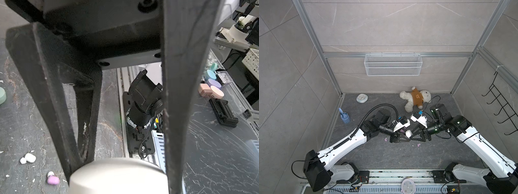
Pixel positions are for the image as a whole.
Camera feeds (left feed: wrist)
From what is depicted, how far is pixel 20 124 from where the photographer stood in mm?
378

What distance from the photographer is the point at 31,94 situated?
0.078m

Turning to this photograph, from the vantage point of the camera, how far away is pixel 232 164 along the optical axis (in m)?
0.503

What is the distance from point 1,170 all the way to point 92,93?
31.9 cm

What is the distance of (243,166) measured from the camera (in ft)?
1.679

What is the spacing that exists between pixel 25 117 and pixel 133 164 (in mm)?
407

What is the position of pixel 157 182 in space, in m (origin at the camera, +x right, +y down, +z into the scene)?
(0.011, 0.031, 0.064)

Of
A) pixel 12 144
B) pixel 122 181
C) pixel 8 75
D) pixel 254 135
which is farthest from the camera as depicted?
pixel 254 135

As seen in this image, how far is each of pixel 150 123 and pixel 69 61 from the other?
42.9 cm

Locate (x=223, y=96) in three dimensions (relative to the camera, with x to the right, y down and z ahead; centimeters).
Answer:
(38.6, 0.2, 72.9)

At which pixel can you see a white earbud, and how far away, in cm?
(28, 158), 33.0 cm

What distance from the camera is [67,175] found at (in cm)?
8.1

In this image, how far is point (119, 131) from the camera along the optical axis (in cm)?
45.5

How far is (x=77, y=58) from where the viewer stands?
10.1 centimetres

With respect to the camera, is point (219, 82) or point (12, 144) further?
point (219, 82)

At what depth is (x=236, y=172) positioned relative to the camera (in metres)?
0.488

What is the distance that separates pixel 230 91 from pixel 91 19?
0.839 metres

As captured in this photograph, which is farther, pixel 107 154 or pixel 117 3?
pixel 107 154
